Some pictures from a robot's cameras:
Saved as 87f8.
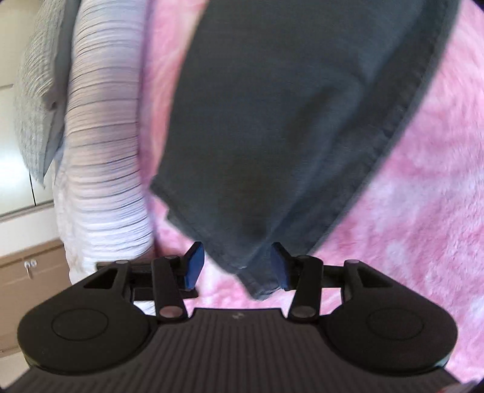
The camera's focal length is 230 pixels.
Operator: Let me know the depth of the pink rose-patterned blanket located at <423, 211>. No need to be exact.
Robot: 114 mm.
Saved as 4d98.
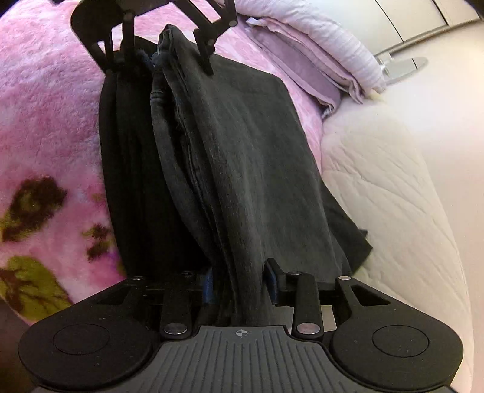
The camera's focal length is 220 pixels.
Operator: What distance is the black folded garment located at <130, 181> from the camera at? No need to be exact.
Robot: 147 mm.
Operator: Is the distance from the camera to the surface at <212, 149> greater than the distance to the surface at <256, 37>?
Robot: No.
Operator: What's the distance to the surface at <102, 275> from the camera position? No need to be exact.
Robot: 127 mm.
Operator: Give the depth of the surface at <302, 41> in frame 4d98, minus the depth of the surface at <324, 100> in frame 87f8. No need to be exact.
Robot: 397 mm.
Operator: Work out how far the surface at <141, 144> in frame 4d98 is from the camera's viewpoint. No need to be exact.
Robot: 152 mm.
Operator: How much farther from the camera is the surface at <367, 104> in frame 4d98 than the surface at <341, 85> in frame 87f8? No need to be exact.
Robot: 433 mm.
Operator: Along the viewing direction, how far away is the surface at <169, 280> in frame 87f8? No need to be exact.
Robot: 83 mm.
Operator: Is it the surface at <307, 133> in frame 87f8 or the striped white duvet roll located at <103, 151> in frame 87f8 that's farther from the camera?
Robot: The striped white duvet roll located at <103, 151> in frame 87f8.
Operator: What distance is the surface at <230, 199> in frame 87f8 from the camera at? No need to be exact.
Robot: 203 mm.
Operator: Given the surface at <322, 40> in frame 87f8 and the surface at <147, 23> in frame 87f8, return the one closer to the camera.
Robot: The surface at <322, 40> in frame 87f8.
